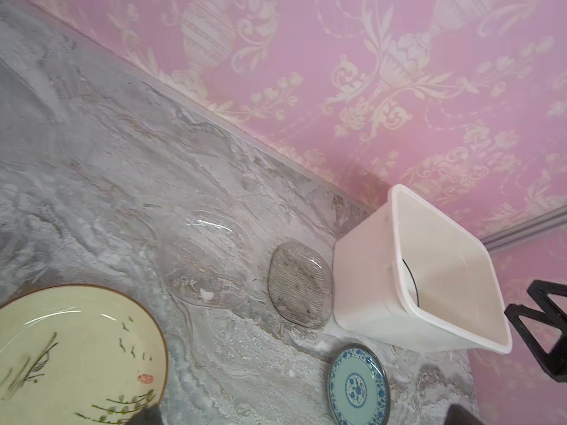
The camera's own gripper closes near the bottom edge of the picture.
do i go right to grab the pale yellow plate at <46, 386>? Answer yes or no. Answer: no
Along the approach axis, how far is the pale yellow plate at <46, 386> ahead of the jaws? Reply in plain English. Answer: The pale yellow plate at <46, 386> is 6.0 in ahead.
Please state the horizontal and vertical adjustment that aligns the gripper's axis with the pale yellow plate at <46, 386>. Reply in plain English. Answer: The in-plane displacement from the gripper axis to the pale yellow plate at <46, 386> amounts to 10.2 in to the left and 6.3 in down.
